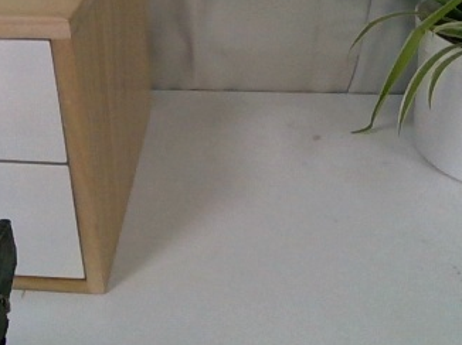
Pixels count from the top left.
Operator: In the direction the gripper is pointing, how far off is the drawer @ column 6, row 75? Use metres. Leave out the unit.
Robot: 0.195
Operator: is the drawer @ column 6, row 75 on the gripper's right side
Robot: No.
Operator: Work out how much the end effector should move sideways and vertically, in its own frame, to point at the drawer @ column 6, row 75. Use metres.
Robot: left: 0.108 and down: 0.068
